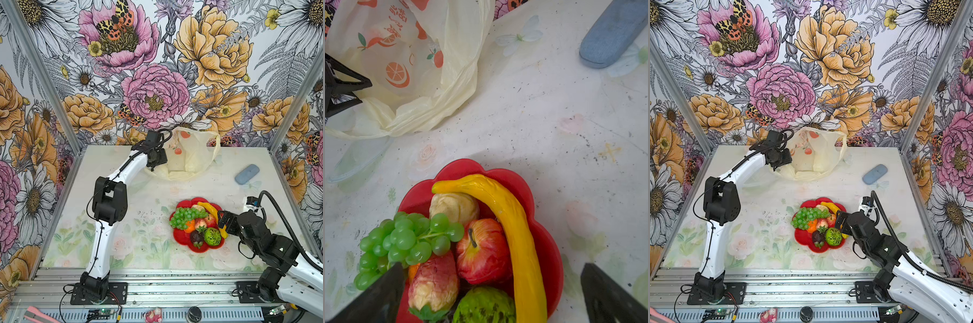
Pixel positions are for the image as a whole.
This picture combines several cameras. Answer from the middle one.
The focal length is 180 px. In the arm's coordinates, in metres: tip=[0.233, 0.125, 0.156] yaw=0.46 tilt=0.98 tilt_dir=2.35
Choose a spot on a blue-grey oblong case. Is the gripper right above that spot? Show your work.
Blue-grey oblong case: pixel (615, 28)
Going straight down, the gripper lands at: (529, 268)
Offset right in the image ~ 0.144 m
Offset up in the image ~ 0.286 m
Image right, in the arm's axes = (cos(yaw), sin(yaw)) = (cos(0.46), sin(0.46)) = (0.896, 0.444)
Image up, in the arm's axes = (-sin(yaw), cos(yaw)) = (-0.444, 0.896)
Move = offset right * image right + offset up * image up = 0.144 * (0.896, 0.444) + 0.286 * (-0.444, 0.896) = (0.002, 0.320) m
Target = tip + move = (0.233, 0.125) + (0.002, 0.320) = (0.235, 0.445) m
Length of the move = sqrt(0.002**2 + 0.320**2) = 0.320 m
Lined up (within 0.02 m)? 0.320 >= 0.02, so no
